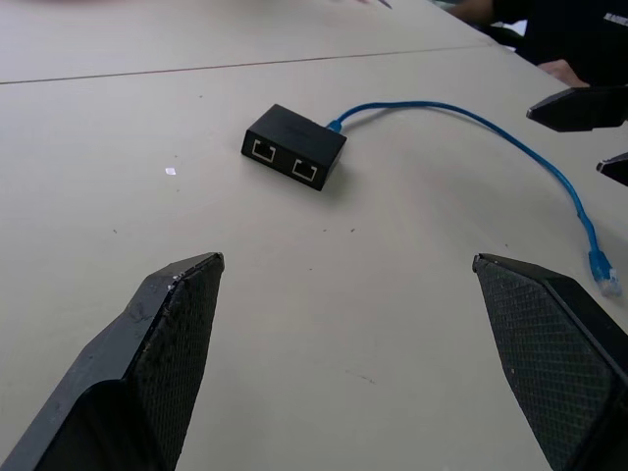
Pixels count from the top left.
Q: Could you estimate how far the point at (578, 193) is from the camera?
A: 34.3 centimeters
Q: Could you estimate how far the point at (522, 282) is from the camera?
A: 7.9 centimeters
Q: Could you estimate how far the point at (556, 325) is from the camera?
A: 6.8 centimeters
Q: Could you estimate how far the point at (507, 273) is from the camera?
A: 8.5 centimeters
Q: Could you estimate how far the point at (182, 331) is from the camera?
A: 7.2 centimeters
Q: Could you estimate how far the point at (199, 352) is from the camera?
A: 8.1 centimeters
